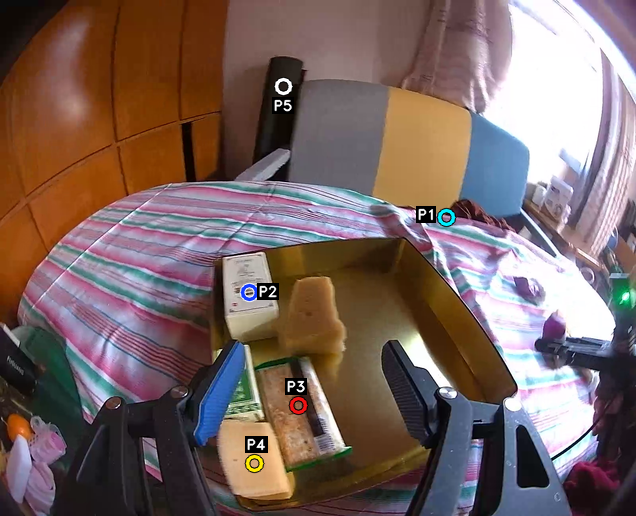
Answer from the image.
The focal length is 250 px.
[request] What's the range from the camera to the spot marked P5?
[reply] 86.8 centimetres.
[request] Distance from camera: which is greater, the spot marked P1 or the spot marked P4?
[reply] The spot marked P1.
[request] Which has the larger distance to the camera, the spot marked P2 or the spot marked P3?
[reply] The spot marked P2.
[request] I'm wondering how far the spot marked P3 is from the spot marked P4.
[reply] 7.4 centimetres.
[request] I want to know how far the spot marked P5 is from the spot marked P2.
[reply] 109.1 centimetres.
